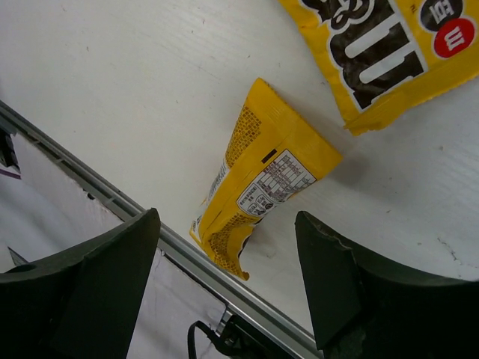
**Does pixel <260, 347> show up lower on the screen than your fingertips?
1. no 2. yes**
2

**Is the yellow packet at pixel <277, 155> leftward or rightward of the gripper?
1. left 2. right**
2

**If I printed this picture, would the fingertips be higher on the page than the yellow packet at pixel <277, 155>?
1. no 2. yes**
1

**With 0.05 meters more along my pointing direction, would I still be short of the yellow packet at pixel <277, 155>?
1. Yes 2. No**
2

